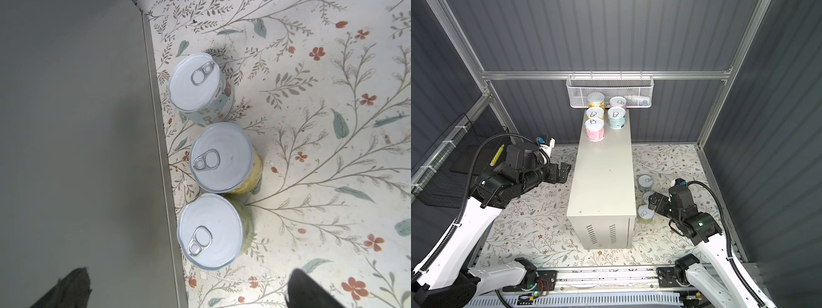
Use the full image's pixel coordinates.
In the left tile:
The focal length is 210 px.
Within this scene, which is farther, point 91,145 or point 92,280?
point 91,145

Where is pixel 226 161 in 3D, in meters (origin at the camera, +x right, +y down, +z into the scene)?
(0.022, 0.008, 0.232)

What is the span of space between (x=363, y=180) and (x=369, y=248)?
63 millimetres

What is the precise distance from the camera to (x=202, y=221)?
0.748 feet

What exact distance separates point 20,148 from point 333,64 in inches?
13.02

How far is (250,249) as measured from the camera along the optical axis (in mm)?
260

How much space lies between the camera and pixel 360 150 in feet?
0.787

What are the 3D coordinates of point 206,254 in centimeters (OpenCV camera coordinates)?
(0.0, 10.0, 21.9)

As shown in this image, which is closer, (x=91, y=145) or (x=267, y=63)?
(x=91, y=145)

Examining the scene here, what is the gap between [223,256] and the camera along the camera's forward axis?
0.212 metres

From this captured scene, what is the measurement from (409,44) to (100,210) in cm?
35.9

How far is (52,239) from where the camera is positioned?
14.9 centimetres

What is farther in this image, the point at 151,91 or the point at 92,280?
the point at 151,91

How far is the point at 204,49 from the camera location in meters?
0.352

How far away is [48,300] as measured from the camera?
0.067m

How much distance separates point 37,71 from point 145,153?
0.148m

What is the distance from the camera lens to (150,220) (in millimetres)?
260
